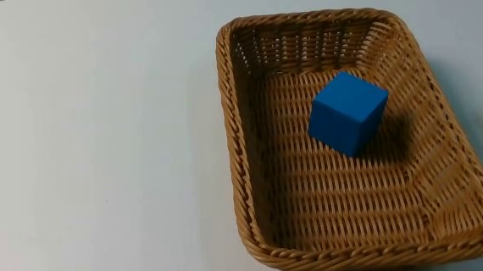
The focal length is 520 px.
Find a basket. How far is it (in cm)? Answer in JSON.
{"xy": [319, 211], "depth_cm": 46.8}
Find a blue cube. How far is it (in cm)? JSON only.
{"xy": [348, 107], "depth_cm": 47.2}
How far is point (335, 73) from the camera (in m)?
0.58
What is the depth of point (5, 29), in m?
0.68
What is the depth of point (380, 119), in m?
0.50
